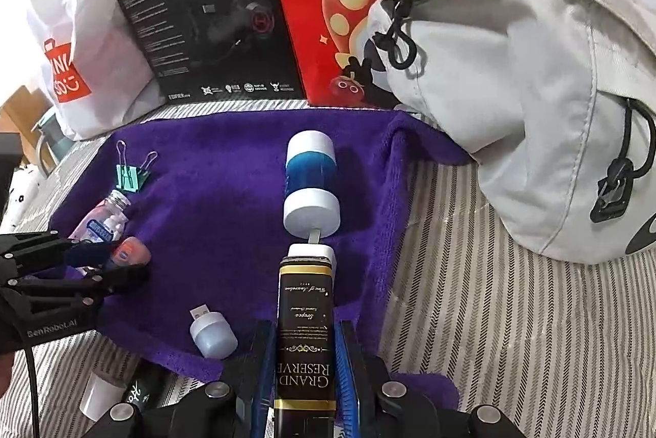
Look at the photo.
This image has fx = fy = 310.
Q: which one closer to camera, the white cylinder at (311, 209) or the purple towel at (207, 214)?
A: the white cylinder
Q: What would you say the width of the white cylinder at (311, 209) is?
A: 3.4 centimeters
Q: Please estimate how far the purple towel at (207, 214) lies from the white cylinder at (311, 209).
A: 10.3 centimeters
